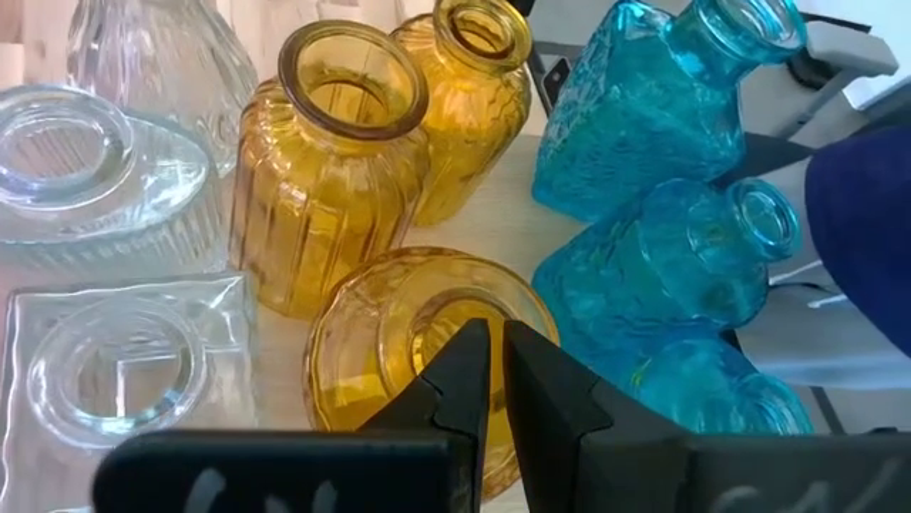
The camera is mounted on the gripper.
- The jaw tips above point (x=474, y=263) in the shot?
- No.
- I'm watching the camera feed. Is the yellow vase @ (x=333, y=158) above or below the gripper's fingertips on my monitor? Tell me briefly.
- The yellow vase @ (x=333, y=158) appears above the gripper's fingertips in the camera image.
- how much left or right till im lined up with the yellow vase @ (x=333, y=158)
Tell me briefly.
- Estimate: 4.4 centimeters left.
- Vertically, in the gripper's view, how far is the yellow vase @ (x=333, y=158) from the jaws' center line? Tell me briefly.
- Target offset 3.8 centimeters up.
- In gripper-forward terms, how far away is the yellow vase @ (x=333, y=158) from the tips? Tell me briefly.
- Close to 3.0 centimeters.
